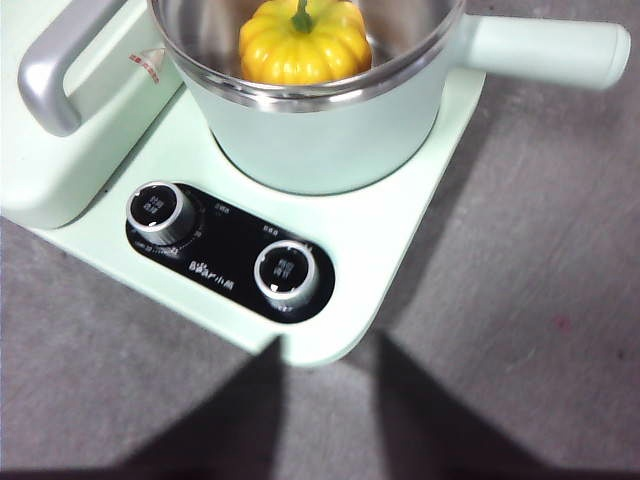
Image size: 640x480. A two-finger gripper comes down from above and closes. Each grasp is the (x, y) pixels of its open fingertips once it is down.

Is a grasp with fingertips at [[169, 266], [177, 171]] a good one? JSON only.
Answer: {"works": false, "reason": "blocked"}

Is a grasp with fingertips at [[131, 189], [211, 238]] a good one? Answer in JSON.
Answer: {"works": true}

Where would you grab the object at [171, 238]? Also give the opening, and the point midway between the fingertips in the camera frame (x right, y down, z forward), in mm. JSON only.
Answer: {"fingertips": [[135, 248], [198, 192]], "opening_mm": 49, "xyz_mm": [-96, -11, 270]}

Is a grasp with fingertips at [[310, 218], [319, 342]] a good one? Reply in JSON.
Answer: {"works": false, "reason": "blocked"}

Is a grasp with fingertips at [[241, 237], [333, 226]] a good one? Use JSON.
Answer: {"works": false, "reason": "misses"}

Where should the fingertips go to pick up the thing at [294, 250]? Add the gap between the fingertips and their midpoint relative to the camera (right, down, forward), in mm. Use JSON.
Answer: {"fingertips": [[283, 329], [289, 233]], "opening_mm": 55, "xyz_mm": [-23, 22, 250]}

